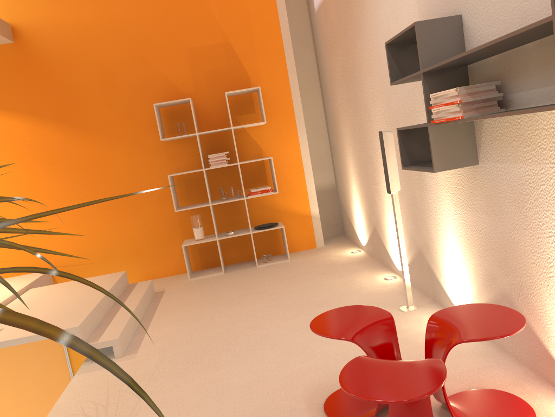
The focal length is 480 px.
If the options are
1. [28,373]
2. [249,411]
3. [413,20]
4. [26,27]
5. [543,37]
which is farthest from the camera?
[26,27]

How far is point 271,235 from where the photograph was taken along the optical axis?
19.4 feet

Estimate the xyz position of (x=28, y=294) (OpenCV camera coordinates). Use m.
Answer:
(-2.50, 0.86, 4.82)

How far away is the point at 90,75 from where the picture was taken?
5.49m

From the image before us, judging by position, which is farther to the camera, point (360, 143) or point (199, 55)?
point (199, 55)

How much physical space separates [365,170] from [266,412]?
2896 millimetres

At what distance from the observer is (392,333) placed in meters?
2.27

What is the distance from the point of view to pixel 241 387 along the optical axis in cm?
281

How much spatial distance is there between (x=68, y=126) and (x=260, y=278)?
2823 millimetres

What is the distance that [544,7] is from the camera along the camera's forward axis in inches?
74.3

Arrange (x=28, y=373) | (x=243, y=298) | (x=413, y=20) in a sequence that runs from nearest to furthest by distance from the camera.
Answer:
(x=413, y=20)
(x=243, y=298)
(x=28, y=373)

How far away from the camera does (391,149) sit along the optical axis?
3365 millimetres

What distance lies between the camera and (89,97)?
551cm

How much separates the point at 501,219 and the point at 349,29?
269 centimetres

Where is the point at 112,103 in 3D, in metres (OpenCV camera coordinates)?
(-1.90, -1.20, 5.55)

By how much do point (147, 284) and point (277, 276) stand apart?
1.36m

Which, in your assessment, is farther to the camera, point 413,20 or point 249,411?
point 413,20

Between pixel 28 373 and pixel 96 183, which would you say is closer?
pixel 28 373

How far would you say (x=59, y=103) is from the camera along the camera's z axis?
5488 millimetres

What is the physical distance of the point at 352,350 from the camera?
9.94ft

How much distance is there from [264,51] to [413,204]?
294 centimetres

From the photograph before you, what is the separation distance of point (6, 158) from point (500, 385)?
5425mm

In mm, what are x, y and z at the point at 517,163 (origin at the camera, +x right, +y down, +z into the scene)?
(1124, -210, 2253)
